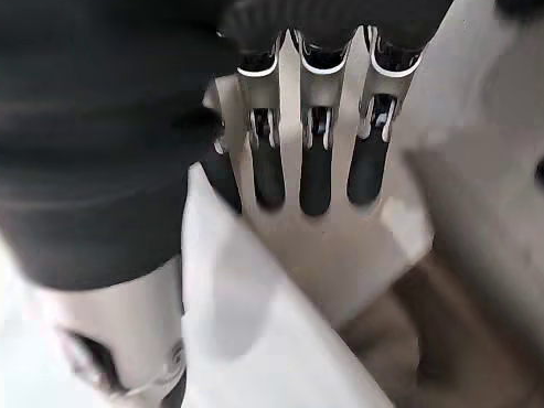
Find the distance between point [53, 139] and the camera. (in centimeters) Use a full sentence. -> Looking through the camera, point [53, 139] is about 5.2 cm away.
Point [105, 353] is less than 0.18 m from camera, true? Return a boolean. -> True
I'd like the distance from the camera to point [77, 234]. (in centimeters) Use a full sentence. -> Relative to the camera, point [77, 234] sits at a depth of 6.3 cm.
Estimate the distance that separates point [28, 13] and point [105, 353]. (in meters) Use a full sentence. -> The straight-line distance between point [28, 13] and point [105, 353] is 0.073 m.
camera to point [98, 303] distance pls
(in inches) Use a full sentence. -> The depth of point [98, 303] is 3.0 in.
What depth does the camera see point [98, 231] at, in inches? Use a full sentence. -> Point [98, 231] sits 2.5 in from the camera.
